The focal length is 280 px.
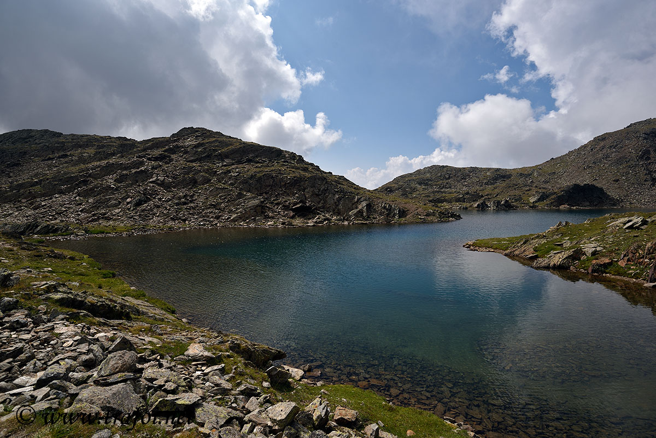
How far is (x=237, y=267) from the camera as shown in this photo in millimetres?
63312

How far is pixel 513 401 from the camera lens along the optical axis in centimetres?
2188

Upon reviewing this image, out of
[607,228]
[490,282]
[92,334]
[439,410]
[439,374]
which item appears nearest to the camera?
[92,334]

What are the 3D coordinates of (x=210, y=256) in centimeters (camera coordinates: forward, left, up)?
(7488, 3200, -1010)

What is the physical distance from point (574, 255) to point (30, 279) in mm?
89750

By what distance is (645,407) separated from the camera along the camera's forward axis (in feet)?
68.7

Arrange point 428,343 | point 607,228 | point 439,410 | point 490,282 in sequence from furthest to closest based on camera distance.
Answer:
point 607,228
point 490,282
point 428,343
point 439,410

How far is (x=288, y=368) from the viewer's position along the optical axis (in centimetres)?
2441

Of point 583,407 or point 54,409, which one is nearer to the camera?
point 54,409

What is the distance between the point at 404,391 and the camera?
23000 millimetres

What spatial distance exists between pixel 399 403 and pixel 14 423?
21.5 m

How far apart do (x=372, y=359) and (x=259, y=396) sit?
15415 mm

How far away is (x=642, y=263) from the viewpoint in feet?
168

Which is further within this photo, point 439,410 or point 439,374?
point 439,374

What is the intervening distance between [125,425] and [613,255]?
8099 cm

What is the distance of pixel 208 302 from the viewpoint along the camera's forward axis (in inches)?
1626

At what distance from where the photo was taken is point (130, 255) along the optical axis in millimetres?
74062

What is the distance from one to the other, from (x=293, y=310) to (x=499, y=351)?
25.3 m

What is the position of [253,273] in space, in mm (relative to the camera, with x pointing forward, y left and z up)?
(58375, 15685, -11576)

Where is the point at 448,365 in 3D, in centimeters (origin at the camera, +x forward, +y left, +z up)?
(2683, -1173, -1420)

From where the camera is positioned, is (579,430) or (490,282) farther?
(490,282)

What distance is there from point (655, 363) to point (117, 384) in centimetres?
4303

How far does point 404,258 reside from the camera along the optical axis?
75.4m
